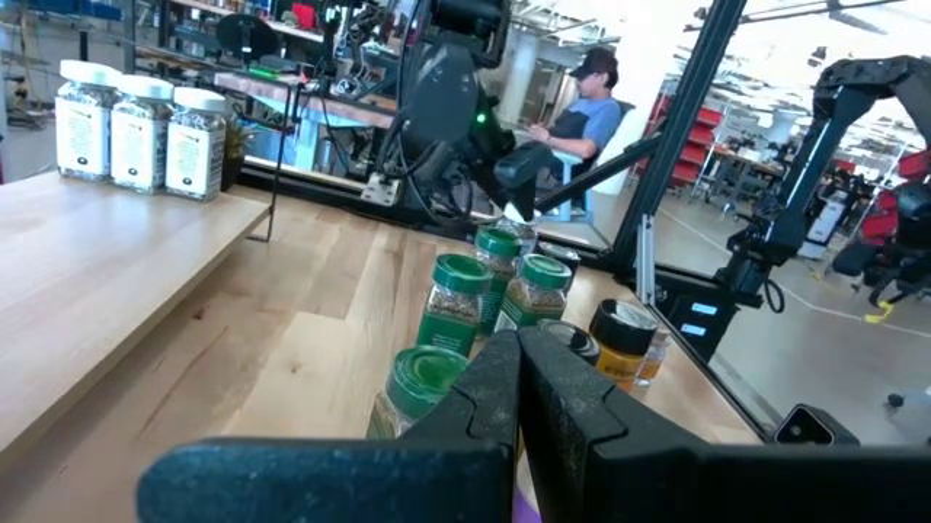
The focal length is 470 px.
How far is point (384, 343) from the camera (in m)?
0.424
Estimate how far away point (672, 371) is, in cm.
52.9
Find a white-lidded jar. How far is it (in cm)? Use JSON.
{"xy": [143, 109], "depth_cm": 44.7}
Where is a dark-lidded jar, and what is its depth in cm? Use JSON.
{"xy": [451, 318], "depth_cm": 35.3}
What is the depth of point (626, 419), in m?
0.063
